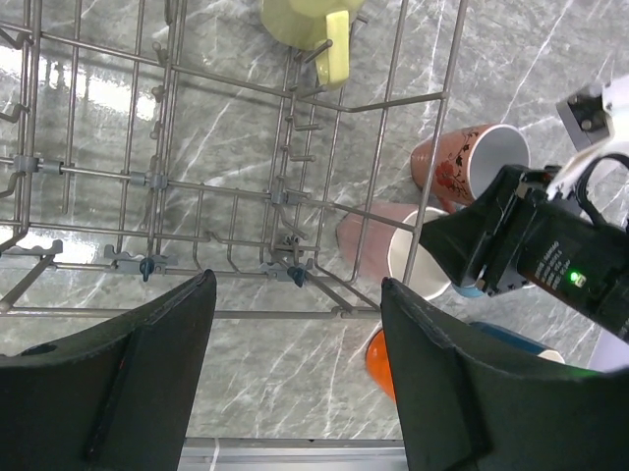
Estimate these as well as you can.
Query: Depth comparison between the spot at column 134, row 24 and the tines located at column 317, row 50: which is farther? Return JSON.
Result: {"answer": "spot at column 134, row 24"}
Query: Figure out whether the spot at column 354, row 66 or the spot at column 60, row 19 is nearer the camera. Return JSON.
Result: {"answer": "spot at column 60, row 19"}
Query: nearer the camera? the spot at column 82, row 58 or the spot at column 358, row 381
Return JSON.
Result: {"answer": "spot at column 82, row 58"}
Query: The spot at column 317, row 123 or the spot at column 484, row 260: which one is farther away from the camera? Return JSON.
Result: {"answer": "spot at column 317, row 123"}
Query: Compute the norm of the vector from the spot at column 354, row 66 to the spot at column 60, row 19. (in cm) Return JSON.
Result: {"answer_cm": 25.4}
